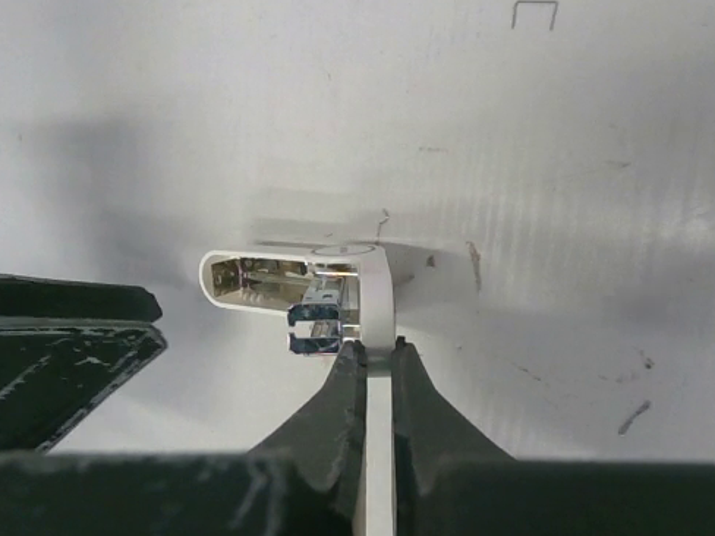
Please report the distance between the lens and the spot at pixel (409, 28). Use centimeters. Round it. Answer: 19 cm.
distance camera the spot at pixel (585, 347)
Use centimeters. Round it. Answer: 16 cm.
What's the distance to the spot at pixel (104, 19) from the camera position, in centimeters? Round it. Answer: 30 cm.
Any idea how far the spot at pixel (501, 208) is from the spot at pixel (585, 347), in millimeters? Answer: 48 mm.
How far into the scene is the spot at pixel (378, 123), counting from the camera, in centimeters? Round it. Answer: 20 cm.
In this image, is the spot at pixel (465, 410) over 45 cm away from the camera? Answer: No.
